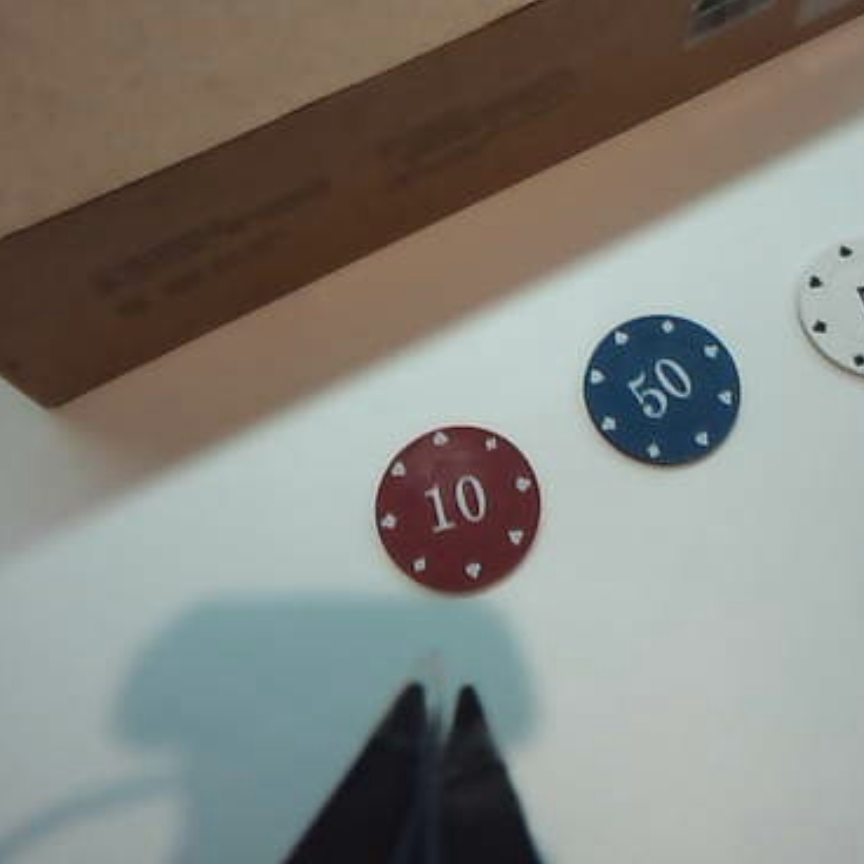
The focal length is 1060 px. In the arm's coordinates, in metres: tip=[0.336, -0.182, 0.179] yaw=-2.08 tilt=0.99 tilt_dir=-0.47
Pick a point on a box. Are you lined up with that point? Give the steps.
Box: at (130, 137)
Spot straight below the gripper: (524, 808)
Gap right in the picture ~ -0.078 m
Gap up in the picture ~ 0.118 m
Picture right, in the arm's axes = (cos(yaw), sin(yaw)) = (cos(-2.08), sin(-2.08)) = (-0.487, -0.873)
Picture up, in the arm's axes = (-sin(yaw), cos(yaw)) = (0.873, -0.487)
Move = gap right * picture right + gap up * picture up = -0.078 * (-0.487, -0.873) + 0.118 * (0.873, -0.487) = (0.141, 0.011) m
Target = tip + move = (0.336, -0.182) + (0.141, 0.011) = (0.477, -0.171) m
Distance to move = sqrt(0.141**2 + 0.011**2) = 0.141 m
Lined up (within 0.02 m)? 0.141 >= 0.02, so no
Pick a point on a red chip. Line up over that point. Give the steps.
Red chip: at (459, 494)
Spot straight below the gripper: (524, 808)
Gap right in the picture ~ -0.017 m
Gap up in the picture ~ 0.066 m
Picture right, in the arm's axes = (cos(yaw), sin(yaw)) = (cos(-2.08), sin(-2.08)) = (-0.487, -0.873)
Picture up, in the arm's axes = (-sin(yaw), cos(yaw)) = (0.873, -0.487)
Move = gap right * picture right + gap up * picture up = -0.017 * (-0.487, -0.873) + 0.066 * (0.873, -0.487) = (0.066, -0.017) m
Target = tip + move = (0.336, -0.182) + (0.066, -0.017) = (0.402, -0.199) m
Distance to move = sqrt(0.066**2 + (-0.017)**2) = 0.068 m
Lined up to begin with (within 0.02 m)? 0.068 >= 0.02, so no
